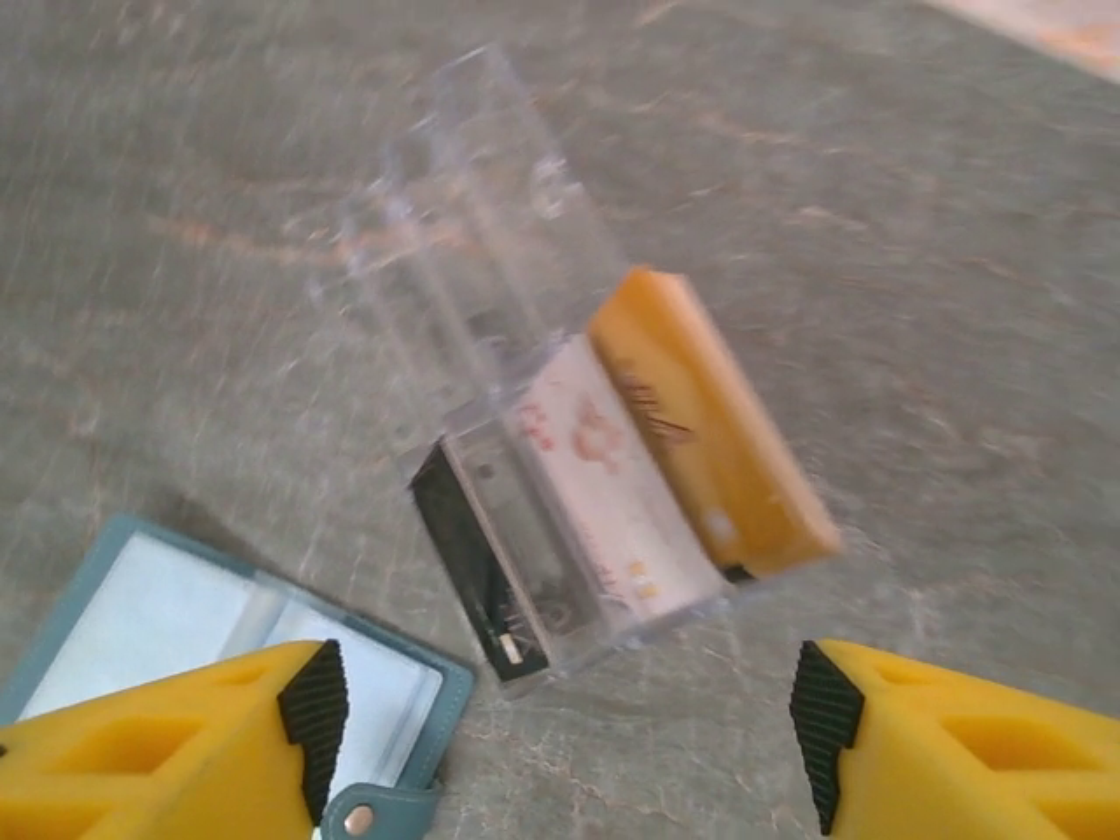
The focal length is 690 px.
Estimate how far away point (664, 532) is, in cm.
19.7
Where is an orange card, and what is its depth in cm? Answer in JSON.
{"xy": [700, 420], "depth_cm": 18.9}
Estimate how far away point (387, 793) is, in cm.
23.1
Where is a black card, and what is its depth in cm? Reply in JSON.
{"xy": [473, 560], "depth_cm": 24.6}
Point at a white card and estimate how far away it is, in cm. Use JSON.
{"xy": [604, 482], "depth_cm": 21.2}
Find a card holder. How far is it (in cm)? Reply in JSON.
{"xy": [175, 613], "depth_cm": 26.4}
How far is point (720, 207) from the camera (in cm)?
33.0
